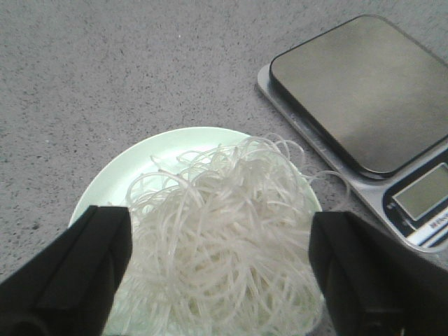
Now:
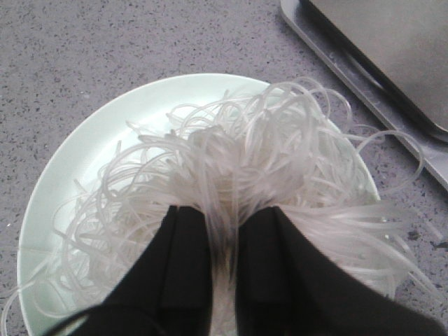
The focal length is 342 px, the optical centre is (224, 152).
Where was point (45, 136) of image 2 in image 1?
[81, 171]
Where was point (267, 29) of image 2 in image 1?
[248, 94]
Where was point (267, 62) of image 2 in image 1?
[248, 119]
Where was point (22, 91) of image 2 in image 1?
[63, 137]
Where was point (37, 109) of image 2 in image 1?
[75, 151]
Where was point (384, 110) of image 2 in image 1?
[328, 155]
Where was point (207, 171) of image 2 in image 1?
[201, 188]
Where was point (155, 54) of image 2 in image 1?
[164, 112]
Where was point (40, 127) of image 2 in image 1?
[77, 164]
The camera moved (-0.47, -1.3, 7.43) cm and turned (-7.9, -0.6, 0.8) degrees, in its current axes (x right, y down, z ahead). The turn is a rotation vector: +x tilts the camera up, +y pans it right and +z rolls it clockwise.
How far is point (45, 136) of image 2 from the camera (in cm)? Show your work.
Same point in image 1: (81, 171)
Lens distortion: small
With the camera's turn undone = (81, 171) rotated by (7.9, 0.6, -0.8) degrees = (85, 126)
Shift in x = 85 - 45 = 40 px
Pixels from centre = 85 - 224 = -139 px
Depth = (focal length × move right - pixels from centre × move ahead) / shift = (342 × (-0.47) - (-139) × 7.43) / 40 = (-160.74 - (-1032.77)) / 40 = 872.03 / 40 = 21.8 cm
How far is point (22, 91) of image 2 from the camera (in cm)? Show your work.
Same point in image 1: (63, 137)
Lens distortion: small
With the camera's turn undone = (63, 137) rotated by (7.9, 0.6, -0.8) degrees = (64, 92)
Shift in x = 64 - 22 = 42 px
Pixels from centre = 64 - 224 = -160 px
Depth = (focal length × move right - pixels from centre × move ahead) / shift = (342 × (-0.47) - (-160) × 7.43) / 42 = (-160.74 - (-1188.8)) / 42 = 1028.06 / 42 = 24.5 cm
